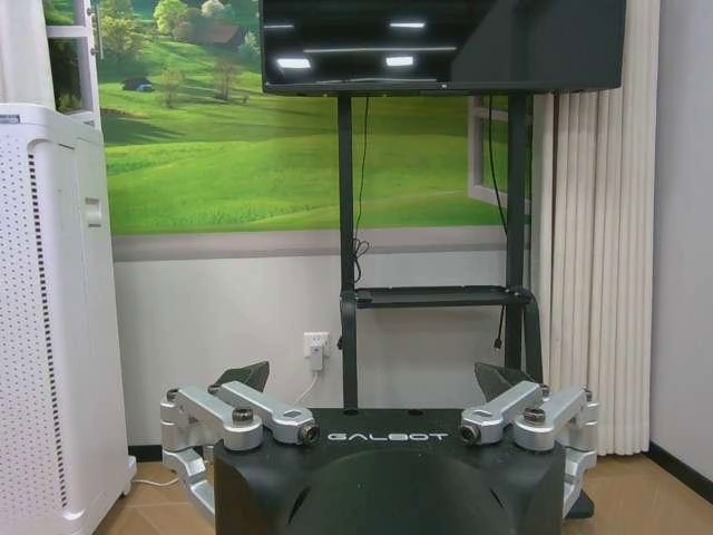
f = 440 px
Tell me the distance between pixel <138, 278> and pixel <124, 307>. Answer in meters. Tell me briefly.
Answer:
0.11 meters
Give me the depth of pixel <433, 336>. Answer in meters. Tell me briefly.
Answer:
It's 1.49 meters away.
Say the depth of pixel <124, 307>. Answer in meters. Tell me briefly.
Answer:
The depth is 1.41 meters.
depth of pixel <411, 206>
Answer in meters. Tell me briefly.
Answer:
The depth is 1.43 meters.
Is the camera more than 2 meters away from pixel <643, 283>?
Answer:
nope
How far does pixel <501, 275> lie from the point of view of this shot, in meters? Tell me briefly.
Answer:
1.48 meters.
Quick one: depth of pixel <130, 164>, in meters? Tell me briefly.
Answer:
It's 1.36 meters away.
